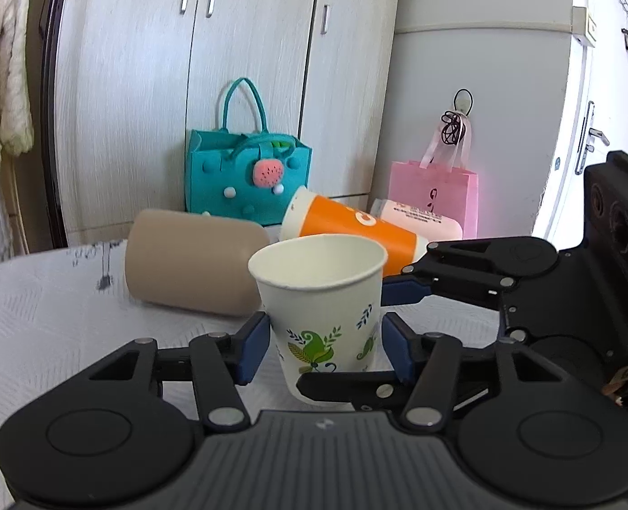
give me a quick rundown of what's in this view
A black gripper is in the foreground with a white cup with a green leafy print between its fingers. Behind it, a tan cup, an orange and white cup and a pale pink cup lie on their sides on a light textured surface, near a teal bag. A pink bag hangs at the back by a grey wall, with pale cabinets to the left.
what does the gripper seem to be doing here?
It seems to be grasping an upright paper cup, maybe to pick it up or set it down.
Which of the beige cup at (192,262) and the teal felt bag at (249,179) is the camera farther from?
teal felt bag
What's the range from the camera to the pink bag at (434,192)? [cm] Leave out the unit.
92.8
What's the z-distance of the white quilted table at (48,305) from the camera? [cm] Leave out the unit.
22.0
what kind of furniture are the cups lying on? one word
Table
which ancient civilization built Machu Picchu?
The Inca
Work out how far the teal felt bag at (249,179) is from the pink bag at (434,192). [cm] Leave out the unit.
53.2
